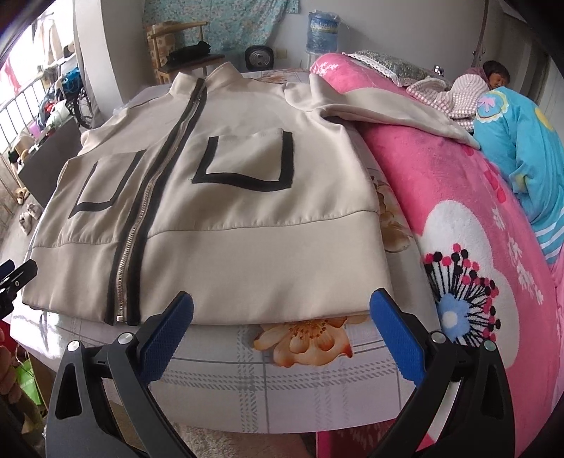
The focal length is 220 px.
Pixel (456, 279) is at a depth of 0.16 m.
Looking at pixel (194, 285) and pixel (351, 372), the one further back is pixel (194, 285).
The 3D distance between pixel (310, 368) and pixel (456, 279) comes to 0.16 m.
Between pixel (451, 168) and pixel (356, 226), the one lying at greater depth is pixel (451, 168).
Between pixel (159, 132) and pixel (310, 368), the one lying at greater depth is pixel (159, 132).
